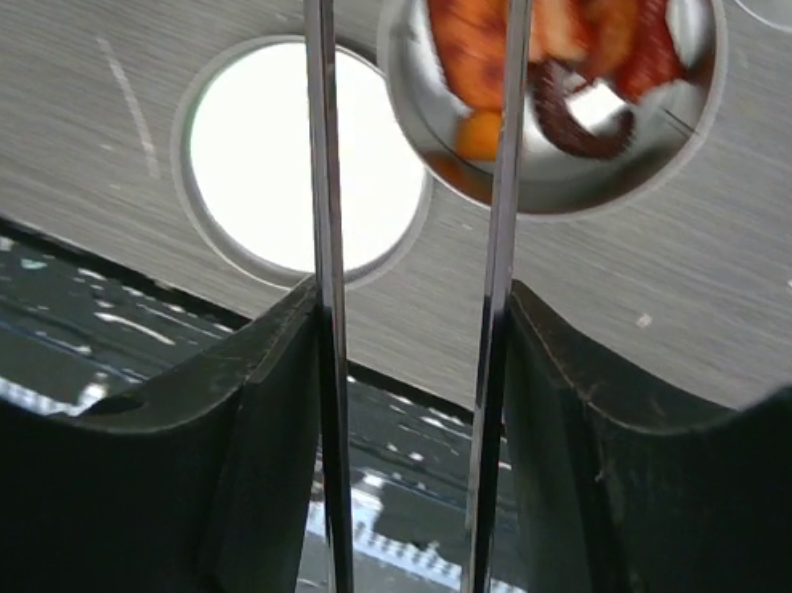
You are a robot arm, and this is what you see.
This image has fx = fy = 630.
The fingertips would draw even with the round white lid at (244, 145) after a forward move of 17 centimeters.
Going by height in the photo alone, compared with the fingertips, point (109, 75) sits higher.
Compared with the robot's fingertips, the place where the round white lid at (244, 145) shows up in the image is higher.
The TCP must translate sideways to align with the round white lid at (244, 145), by 9 centimeters left.
